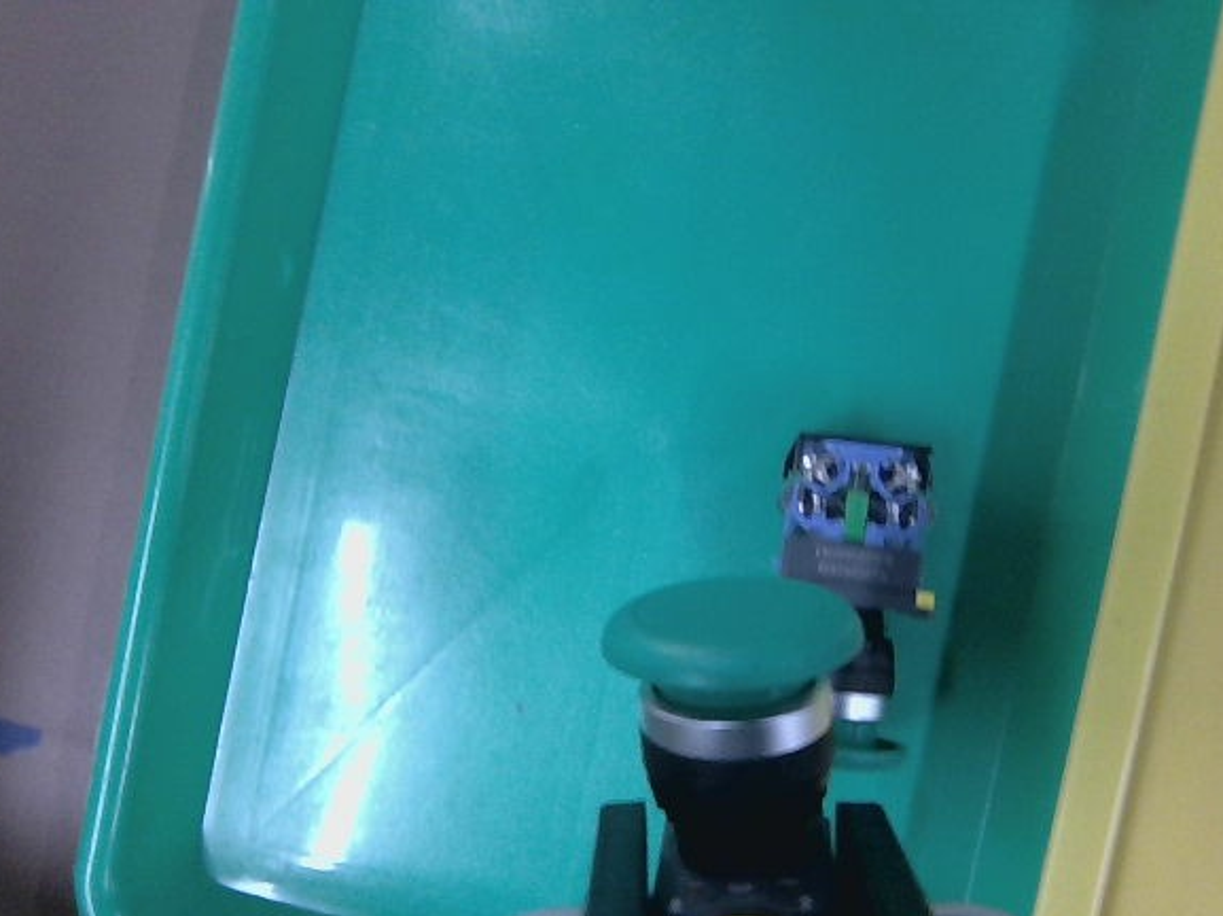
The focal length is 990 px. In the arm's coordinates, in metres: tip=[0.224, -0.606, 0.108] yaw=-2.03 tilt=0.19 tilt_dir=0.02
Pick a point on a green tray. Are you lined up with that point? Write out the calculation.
Green tray: at (518, 255)
Going straight down, the gripper lands at: (740, 863)
Gap right in the picture ≈ -0.059 m
Gap up in the picture ≈ 0.134 m
Picture right, in the arm's axes = (cos(yaw), sin(yaw)) = (cos(-2.03), sin(-2.03)) = (-0.443, -0.896)
Picture up, in the arm's axes = (-sin(yaw), cos(yaw)) = (0.896, -0.443)
Move = gap right × picture right + gap up × picture up = -0.059 × (-0.443, -0.896) + 0.134 × (0.896, -0.443) = (0.146, -0.006) m
New position = tip + move = (0.224, -0.606) + (0.146, -0.006) = (0.370, -0.612) m
Length of the move = √(0.146² + (-0.006)²) = 0.146 m
Lined up (within 0.02 m)? 0.146 ≥ 0.02, so no
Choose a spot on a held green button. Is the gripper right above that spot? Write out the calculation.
Held green button: at (728, 643)
Going straight down, the gripper lands at: (740, 863)
Gap right in the picture ≈ -0.001 m
Gap up in the picture ≈ 0.038 m
Picture right, in the arm's axes = (cos(yaw), sin(yaw)) = (cos(-2.03), sin(-2.03)) = (-0.443, -0.896)
Picture up, in the arm's axes = (-sin(yaw), cos(yaw)) = (0.896, -0.443)
Move = gap right × picture right + gap up × picture up = -0.001 × (-0.443, -0.896) + 0.038 × (0.896, -0.443) = (0.034, -0.016) m
New position = tip + move = (0.224, -0.606) + (0.034, -0.016) = (0.258, -0.622) m
Length of the move = √(0.034² + (-0.016)²) = 0.038 m
Lined up (within 0.02 m)? 0.038 ≥ 0.02, so no
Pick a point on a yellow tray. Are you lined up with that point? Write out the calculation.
Yellow tray: at (1173, 533)
Going straight down, the gripper lands at: (740, 863)
Gap right in the picture ≈ 0.100 m
Gap up in the picture ≈ 0.053 m
Picture right, in the arm's axes = (cos(yaw), sin(yaw)) = (cos(-2.03), sin(-2.03)) = (-0.443, -0.896)
Picture up, in the arm's axes = (-sin(yaw), cos(yaw)) = (0.896, -0.443)
Move = gap right × picture right + gap up × picture up = 0.100 × (-0.443, -0.896) + 0.053 × (0.896, -0.443) = (0.003, -0.113) m
New position = tip + move = (0.224, -0.606) + (0.003, -0.113) = (0.227, -0.719) m
Length of the move = √(0.003² + (-0.113)²) = 0.113 m
Lined up (within 0.02 m)? 0.113 ≥ 0.02, so no
